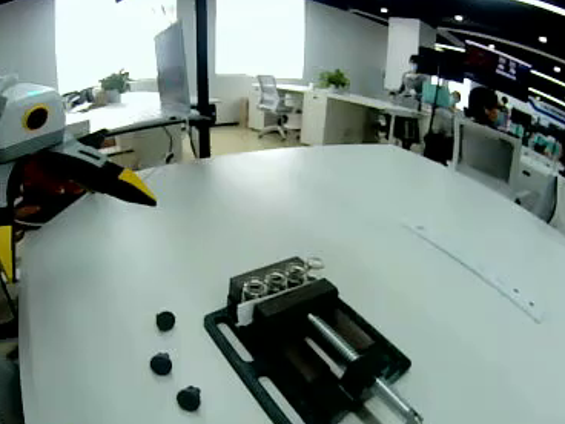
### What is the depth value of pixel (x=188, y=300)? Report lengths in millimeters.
roughly 316 mm

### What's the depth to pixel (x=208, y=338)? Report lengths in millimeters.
roughly 272 mm

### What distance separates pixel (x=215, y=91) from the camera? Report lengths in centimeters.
roughly 478.5 cm

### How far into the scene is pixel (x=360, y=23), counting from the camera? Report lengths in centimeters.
roughly 544.2 cm

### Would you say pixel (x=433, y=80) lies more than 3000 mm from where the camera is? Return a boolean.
true

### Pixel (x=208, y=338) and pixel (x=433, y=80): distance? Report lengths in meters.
roughly 4.518 m

